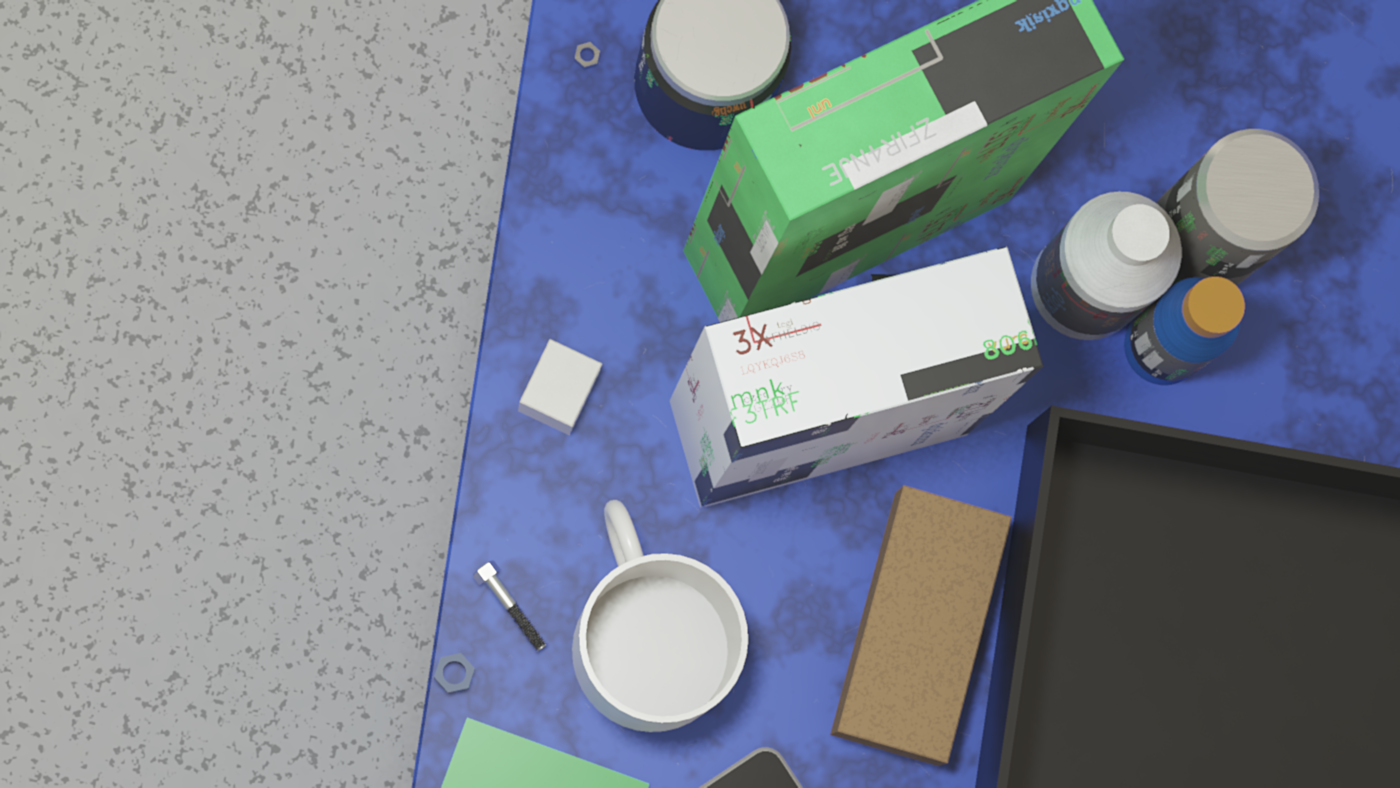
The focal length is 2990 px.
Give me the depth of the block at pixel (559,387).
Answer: Roughly 1.61 metres.
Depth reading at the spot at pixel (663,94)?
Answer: Roughly 1.60 metres.
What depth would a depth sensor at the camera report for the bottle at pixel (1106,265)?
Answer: It's roughly 1.57 metres from the lens.
